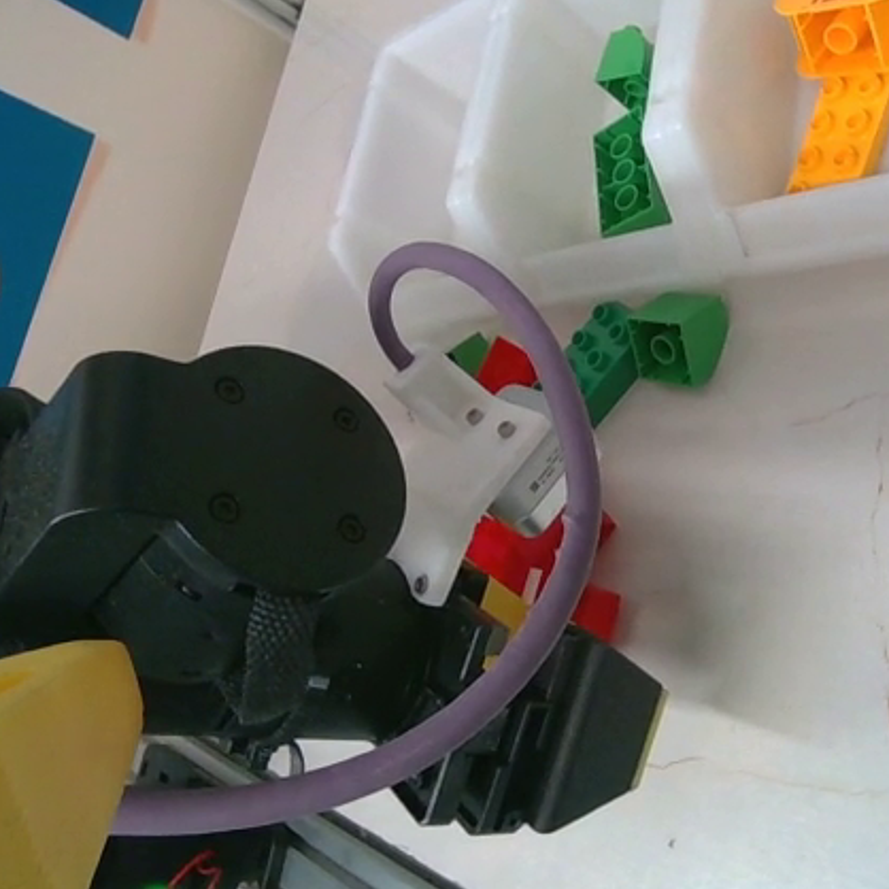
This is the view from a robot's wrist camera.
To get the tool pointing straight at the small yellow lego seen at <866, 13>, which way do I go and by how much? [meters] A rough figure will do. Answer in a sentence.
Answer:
The offset is 0.12 m right and 0.06 m up.
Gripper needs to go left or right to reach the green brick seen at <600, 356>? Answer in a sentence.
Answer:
Pretty sure it's right.
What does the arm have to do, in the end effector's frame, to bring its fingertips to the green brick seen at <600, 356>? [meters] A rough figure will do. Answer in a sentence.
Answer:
Using the gripper's own axes, the move from the fingertips to the green brick seen at <600, 356> is 0.02 m right, 0.09 m down and 0.28 m forward.
